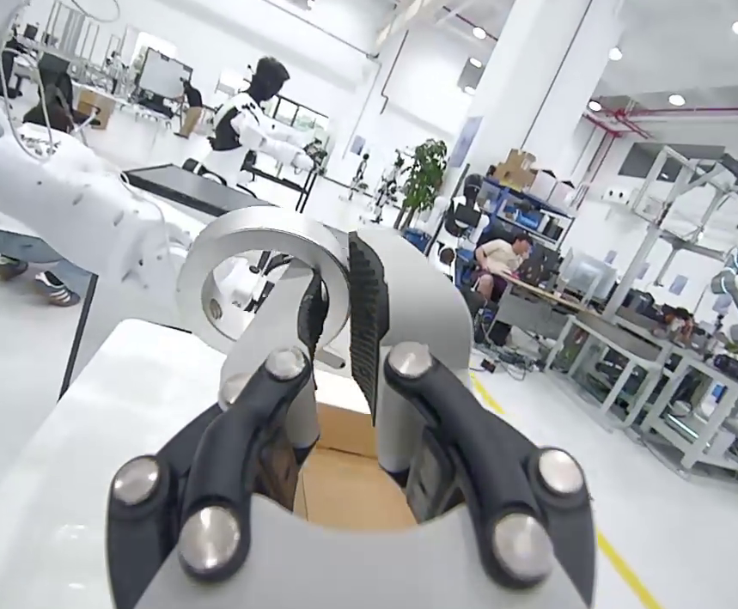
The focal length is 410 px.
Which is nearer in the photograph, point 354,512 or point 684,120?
point 354,512

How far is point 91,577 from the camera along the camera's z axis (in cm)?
35.8

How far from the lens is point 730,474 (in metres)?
3.333

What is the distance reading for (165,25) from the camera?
5.743m

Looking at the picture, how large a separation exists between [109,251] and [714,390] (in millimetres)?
4312

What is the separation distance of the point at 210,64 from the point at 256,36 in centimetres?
84.6

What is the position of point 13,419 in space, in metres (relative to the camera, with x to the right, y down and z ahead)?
(-1.215, 0.392, 1.414)

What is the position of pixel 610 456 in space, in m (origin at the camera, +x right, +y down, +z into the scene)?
(1.600, 1.019, 2.784)

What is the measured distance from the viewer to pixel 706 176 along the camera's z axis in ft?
11.132

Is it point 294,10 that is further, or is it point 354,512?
point 294,10

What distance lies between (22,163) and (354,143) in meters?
6.526

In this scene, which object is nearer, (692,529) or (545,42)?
(692,529)

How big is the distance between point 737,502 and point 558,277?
6.978 feet

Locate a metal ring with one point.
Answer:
[245, 242]

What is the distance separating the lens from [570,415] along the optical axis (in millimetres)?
3181

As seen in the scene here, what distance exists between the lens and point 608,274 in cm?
375.4

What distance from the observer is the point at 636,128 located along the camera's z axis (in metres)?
5.889

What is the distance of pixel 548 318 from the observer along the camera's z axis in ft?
13.055
